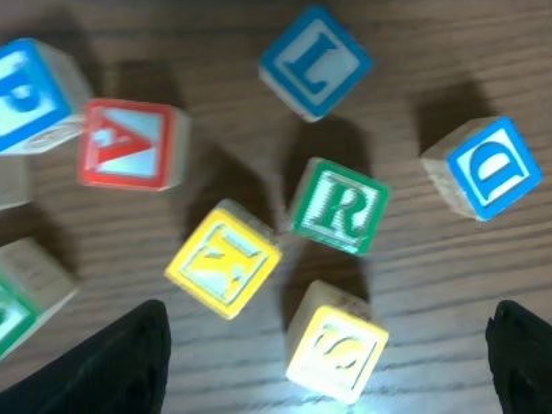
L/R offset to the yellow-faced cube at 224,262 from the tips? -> 3.5 centimeters left
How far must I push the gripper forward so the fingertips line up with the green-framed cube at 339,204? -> 6.9 centimeters
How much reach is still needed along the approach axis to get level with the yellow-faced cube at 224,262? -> 5.6 centimeters
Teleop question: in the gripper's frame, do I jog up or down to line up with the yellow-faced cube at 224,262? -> down
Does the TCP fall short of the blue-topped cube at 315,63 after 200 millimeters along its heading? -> no
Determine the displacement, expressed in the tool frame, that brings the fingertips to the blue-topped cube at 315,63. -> 0.3 centimeters left, 3.7 centimeters up and 8.7 centimeters forward
